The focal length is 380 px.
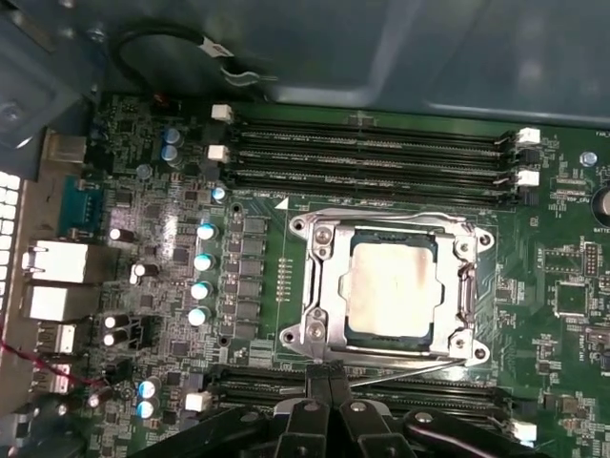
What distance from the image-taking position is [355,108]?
19.7 cm

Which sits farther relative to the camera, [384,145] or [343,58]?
[384,145]

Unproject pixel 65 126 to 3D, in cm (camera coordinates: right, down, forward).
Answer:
(-11.2, -5.0, 17.6)

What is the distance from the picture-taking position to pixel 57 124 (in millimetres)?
171

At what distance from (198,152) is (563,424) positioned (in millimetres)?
225

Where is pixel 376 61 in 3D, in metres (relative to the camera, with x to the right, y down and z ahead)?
(0.031, -0.072, 0.157)

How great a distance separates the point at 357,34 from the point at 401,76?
1.35 inches

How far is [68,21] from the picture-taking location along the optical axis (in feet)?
0.43

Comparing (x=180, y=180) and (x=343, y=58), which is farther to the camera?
(x=180, y=180)

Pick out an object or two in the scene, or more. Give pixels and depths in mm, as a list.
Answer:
- thin lever (398, 376): 182 mm
- green circuit board (542, 383): 183 mm
- cpu cover (317, 286): 183 mm

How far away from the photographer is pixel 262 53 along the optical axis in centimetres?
16.1

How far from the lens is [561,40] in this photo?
13.1cm

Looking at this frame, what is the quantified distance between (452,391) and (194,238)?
14.7 centimetres

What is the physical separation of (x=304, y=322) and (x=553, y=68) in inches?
5.91

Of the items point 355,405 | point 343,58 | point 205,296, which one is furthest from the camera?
point 205,296

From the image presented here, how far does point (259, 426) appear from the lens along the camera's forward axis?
10.6 cm

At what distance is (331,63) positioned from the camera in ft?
0.54

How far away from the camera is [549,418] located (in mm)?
182
